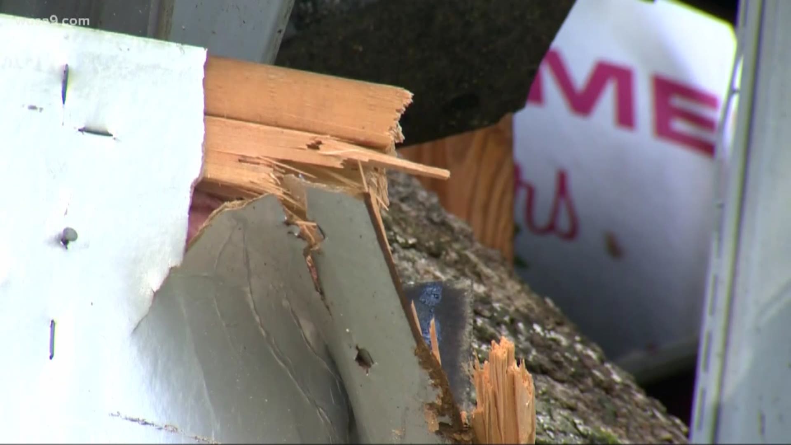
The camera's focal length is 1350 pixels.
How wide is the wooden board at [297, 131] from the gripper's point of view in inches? Around 3.0in.
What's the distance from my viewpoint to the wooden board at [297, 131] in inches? Around 32.5in.
